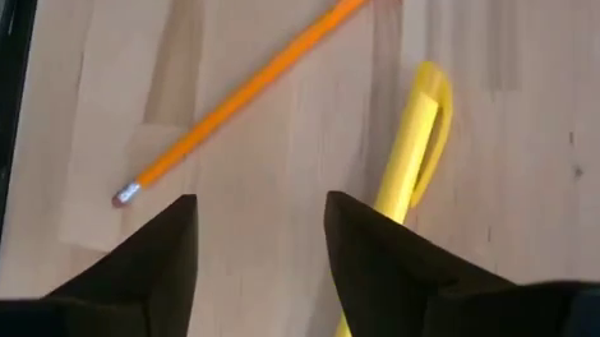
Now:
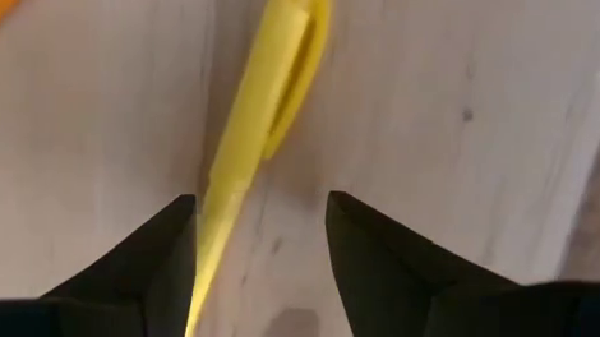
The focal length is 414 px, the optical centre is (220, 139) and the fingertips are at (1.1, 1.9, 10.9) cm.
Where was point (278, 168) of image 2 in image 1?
[427, 223]
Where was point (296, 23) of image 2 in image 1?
[430, 108]
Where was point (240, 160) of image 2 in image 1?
[390, 208]
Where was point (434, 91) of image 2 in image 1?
[545, 155]
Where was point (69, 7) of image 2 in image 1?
[267, 117]
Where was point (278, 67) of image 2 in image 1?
[418, 137]
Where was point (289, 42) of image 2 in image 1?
[425, 121]
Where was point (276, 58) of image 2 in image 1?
[416, 130]
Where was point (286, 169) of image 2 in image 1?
[437, 227]
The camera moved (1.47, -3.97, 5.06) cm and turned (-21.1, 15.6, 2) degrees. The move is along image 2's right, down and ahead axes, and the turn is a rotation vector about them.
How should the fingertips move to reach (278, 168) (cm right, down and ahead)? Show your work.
Match in image 1: (427, 223)
Lens distortion: small
With the camera's turn undone = (427, 223) rotated by (21.1, -15.6, -2) degrees = (299, 62)
Disparity in y = 62 - 168 = -106 px
Pixels from centre = 62 - 139 = -77 px
Depth = (focal length * move down - pixels from centre * move ahead) / disparity = (414 * (-3.97) - (-77) * 5.06) / (-106) = (-1643.58 - (-389.62)) / (-106) = -1253.96 / (-106) = 11.8 cm
Right of the camera = (x - centre x) * depth / focal length = (278 - 220) * 11.8 / 414 = 1.7 cm
Down from the camera = (y - centre y) * depth / focal length = (168 - 139) * 11.8 / 414 = 0.8 cm
Offset = (right, down, depth) - fingertips = (1.7, 0.8, 11.8) - (1.1, 1.9, 10.9) = (0.6, -1.1, 0.9) cm
Between the fingers? maybe
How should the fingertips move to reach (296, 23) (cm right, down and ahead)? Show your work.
Match in image 1: (430, 108)
Lens distortion: small
With the camera's turn undone = (430, 108) rotated by (21.1, -15.6, -2) degrees = (311, -53)
Disparity in y = -53 - 23 = -76 px
Pixels from centre = -53 - 139 = -192 px
Depth = (focal length * move down - pixels from centre * move ahead) / disparity = (414 * (-3.97) - (-192) * 5.06) / (-76) = (-1643.58 - (-971.52)) / (-76) = -672.06 / (-76) = 8.8 cm
Right of the camera = (x - centre x) * depth / focal length = (296 - 220) * 8.8 / 414 = 1.6 cm
Down from the camera = (y - centre y) * depth / focal length = (23 - 139) * 8.8 / 414 = -2.5 cm
Offset = (right, down, depth) - fingertips = (1.6, -2.5, 8.8) - (1.1, 1.9, 10.9) = (0.5, -4.4, -2.1) cm
Between the fingers? no
